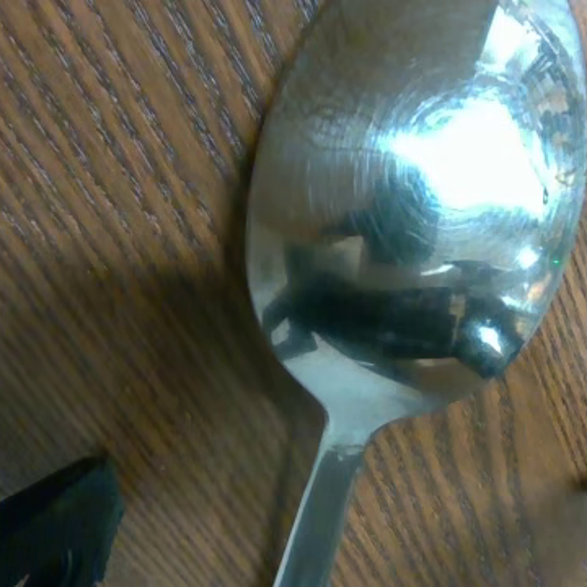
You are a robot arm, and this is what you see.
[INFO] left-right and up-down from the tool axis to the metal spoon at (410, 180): right by 0.6 cm and up by 5.5 cm
